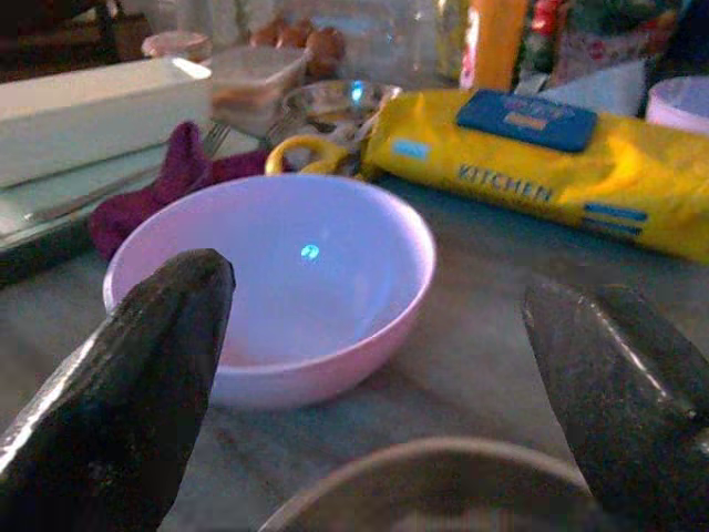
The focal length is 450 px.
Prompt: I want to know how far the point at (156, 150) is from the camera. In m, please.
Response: 0.391 meters.

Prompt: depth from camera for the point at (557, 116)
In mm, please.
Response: 309 millimeters.

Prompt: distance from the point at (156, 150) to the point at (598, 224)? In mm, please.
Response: 349 millimeters.

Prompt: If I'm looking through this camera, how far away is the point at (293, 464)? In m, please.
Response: 0.178 meters.

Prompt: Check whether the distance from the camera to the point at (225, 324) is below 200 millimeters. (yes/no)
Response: Yes.

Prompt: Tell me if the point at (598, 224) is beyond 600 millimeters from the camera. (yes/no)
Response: No.

